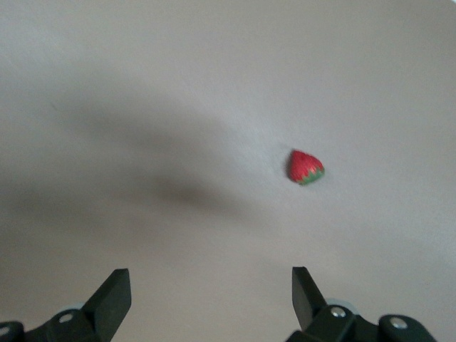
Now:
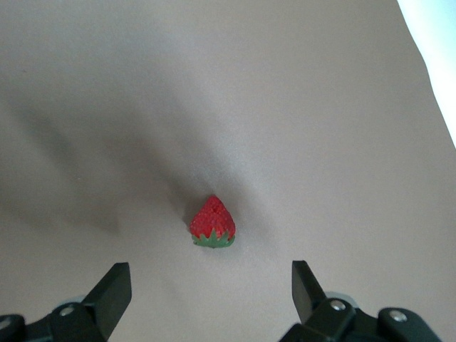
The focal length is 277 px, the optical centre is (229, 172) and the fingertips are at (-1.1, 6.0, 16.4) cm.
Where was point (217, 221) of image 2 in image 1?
[308, 164]
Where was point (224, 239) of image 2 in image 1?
[318, 172]
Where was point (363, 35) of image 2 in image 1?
out of view
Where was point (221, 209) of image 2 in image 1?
[305, 156]
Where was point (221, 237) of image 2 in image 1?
[316, 172]
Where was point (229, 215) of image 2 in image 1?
[313, 157]
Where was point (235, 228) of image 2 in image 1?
[321, 162]
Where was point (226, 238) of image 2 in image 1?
[319, 171]
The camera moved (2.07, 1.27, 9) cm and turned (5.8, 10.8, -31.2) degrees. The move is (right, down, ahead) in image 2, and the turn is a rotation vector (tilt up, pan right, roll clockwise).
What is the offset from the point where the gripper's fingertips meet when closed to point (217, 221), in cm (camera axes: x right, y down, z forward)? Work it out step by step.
Match in image 1: (308, 164)
Lens distortion: small
Corrected for the turn = (308, 164) rotated by (-5.8, -10.8, 31.2) degrees = (242, 218)
Shift in x = 242 - 217 = 25 px
Pixels from centre = 242 - 229 = 13 px
Depth = (focal length × move right - pixels from centre × move ahead) / shift = (277 × 2.07 - 13 × 9) / 25 = (573.39 - 117) / 25 = 456.39 / 25 = 18.3 cm
Right of the camera = (x - centre x) × depth / focal length = (217 - 229) × 18.3 / 277 = -0.8 cm
Down from the camera = (y - centre y) × depth / focal length = (221 - 172) × 18.3 / 277 = 3.2 cm
Offset = (right, down, depth) - fingertips = (-0.8, 3.2, 18.3) - (-1.1, 6.0, 16.4) = (0.3, -2.8, 1.9) cm
Between the fingers? no
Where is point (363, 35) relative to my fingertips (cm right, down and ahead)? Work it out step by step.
Match in image 1: out of view, so can't triangulate
Estimated depth ≈ 21.7 cm
Right of the camera = (x - centre x) × depth / focal length = (363 - 229) × 21.7 / 277 = 10.5 cm
Down from the camera = (y - centre y) × depth / focal length = (35 - 172) × 21.7 / 277 = -10.7 cm
Offset = (right, down, depth) - fingertips = (10.5, -10.7, 21.7) - (-1.1, 6.0, 16.4) = (11.6, -16.7, 5.3) cm
Between the fingers? no
